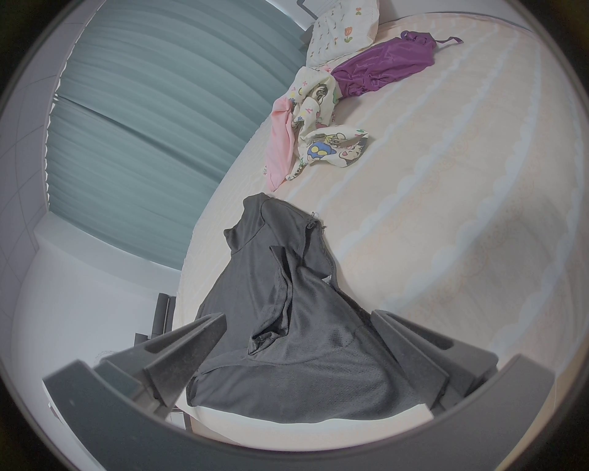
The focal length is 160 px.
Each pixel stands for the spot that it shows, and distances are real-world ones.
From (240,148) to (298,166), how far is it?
1.397 meters

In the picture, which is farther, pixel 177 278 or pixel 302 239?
pixel 177 278

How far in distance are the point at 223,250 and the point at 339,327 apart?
40.9cm

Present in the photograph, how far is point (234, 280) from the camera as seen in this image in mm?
318

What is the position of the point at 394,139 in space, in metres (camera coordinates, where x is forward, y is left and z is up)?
(0.164, -0.130, 0.124)

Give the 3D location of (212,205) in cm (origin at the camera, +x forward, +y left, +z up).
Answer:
(103.7, 57.9, 21.6)

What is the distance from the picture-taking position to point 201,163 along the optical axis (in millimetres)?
1354

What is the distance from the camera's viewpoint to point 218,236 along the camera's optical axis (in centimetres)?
56.3

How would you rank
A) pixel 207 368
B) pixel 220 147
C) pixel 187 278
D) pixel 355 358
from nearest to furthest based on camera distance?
pixel 355 358 < pixel 207 368 < pixel 187 278 < pixel 220 147

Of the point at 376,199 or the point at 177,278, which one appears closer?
the point at 376,199

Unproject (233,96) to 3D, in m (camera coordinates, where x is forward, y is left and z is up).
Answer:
(1.027, 0.515, 1.186)

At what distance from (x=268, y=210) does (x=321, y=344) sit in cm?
21.8

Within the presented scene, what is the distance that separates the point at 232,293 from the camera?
30.9cm

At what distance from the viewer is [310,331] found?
5.89 inches

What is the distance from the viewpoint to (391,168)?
158 millimetres

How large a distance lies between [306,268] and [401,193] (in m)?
0.137

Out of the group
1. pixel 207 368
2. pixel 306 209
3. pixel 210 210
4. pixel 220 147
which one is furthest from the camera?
pixel 220 147

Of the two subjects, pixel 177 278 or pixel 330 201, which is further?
pixel 177 278

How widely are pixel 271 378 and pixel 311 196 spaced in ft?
0.853

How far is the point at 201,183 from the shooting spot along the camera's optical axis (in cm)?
150.4

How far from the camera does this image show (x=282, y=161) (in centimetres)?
28.8

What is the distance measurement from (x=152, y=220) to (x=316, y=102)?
2306 millimetres

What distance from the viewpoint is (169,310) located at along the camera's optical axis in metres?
1.735
